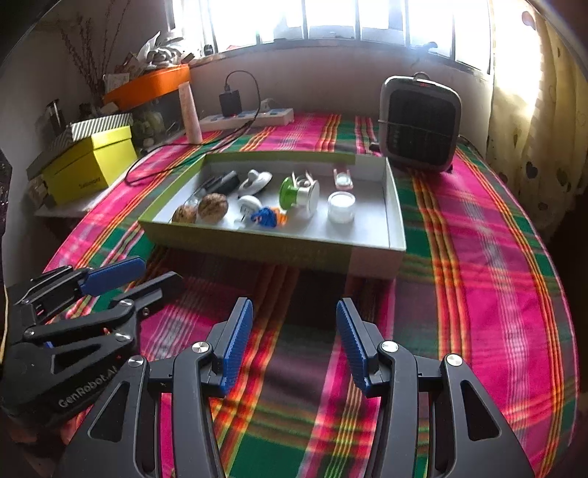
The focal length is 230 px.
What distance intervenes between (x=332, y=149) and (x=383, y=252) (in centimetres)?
24.9

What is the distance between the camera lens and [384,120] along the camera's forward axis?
0.259 m

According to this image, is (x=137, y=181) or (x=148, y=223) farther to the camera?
(x=137, y=181)

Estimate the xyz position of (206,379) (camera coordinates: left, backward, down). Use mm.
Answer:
(29, -64, 46)

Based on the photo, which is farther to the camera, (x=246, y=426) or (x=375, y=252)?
(x=375, y=252)

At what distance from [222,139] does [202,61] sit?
372 millimetres

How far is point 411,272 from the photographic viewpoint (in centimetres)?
16.6

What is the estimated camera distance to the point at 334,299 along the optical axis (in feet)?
0.518

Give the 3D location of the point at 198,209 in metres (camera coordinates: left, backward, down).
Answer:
(0.093, -0.210, -0.037)

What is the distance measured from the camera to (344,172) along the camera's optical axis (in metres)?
0.232

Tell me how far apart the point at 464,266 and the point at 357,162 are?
0.537ft

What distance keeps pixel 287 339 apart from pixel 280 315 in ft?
0.063

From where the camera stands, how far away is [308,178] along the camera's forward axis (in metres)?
0.238

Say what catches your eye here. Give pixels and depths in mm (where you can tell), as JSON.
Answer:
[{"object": "power strip", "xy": [269, 120], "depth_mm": 445}, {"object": "plaid cloth", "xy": [496, 257]}, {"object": "clear little jar", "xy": [340, 206]}, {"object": "shallow box", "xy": [370, 253], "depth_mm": 144}, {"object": "green-and-white spool", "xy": [299, 192], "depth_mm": 208}, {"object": "small heater", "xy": [420, 125], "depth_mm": 233}]

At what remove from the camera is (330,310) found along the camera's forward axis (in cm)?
15.2

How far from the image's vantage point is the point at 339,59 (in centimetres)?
43.2

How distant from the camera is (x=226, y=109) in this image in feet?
1.536
